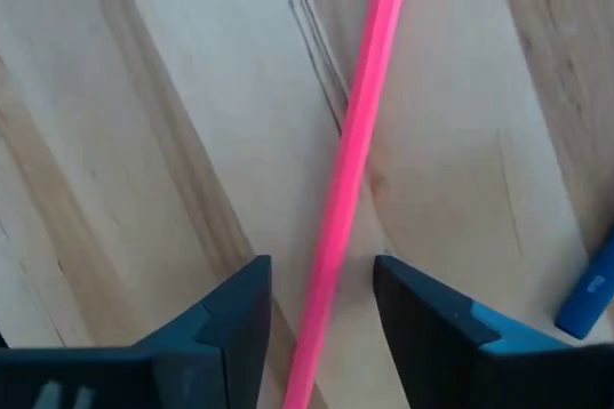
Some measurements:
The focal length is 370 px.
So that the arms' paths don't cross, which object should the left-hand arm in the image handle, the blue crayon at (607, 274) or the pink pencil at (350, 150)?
The pink pencil.
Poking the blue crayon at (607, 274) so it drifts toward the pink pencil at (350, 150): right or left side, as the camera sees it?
Right.
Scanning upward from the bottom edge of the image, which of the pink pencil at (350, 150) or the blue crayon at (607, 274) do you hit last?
The pink pencil.
